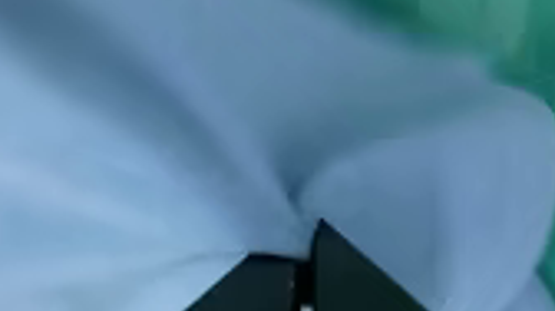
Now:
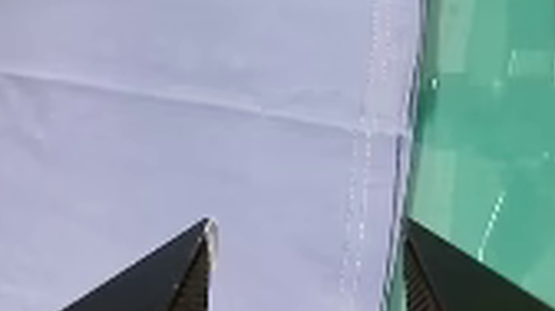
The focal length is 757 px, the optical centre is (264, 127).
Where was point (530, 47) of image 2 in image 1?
out of view
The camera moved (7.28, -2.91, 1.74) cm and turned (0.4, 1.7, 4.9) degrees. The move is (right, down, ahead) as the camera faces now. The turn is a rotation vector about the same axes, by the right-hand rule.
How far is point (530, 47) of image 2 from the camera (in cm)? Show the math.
In image 1: out of view, so can't triangulate
Depth ≈ 32.6 cm
